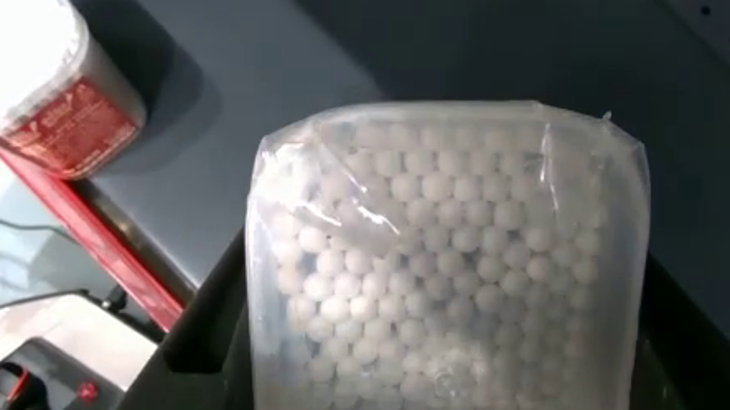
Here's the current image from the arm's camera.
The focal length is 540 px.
How far away from the viewer does pixel (68, 335) sit? In m, please. Use a full sentence. By my estimate, pixel (68, 335) is 0.928 meters from the camera.
Judging from the image, how far is pixel (10, 214) from pixel (53, 384)? In m, please. Use a full sentence. The distance of pixel (10, 214) from pixel (53, 384) is about 0.403 meters.
Give the depth of pixel (53, 384) relative to the camera. In m, please. Use a full sentence. From where the picture was taken, pixel (53, 384) is about 0.886 meters away.
Could you work out the distance between pixel (394, 89) and pixel (163, 226)? In m, please. Use a full sentence. Going straight from pixel (394, 89) to pixel (163, 226) covers 0.129 meters.
Looking at this photo, what's the depth of pixel (60, 200)? In m, please. Use a full sentence. The depth of pixel (60, 200) is 0.261 meters.
How far is pixel (706, 282) from where the picture was taken? In m, please. Use a full sentence. By my estimate, pixel (706, 282) is 0.264 meters from the camera.
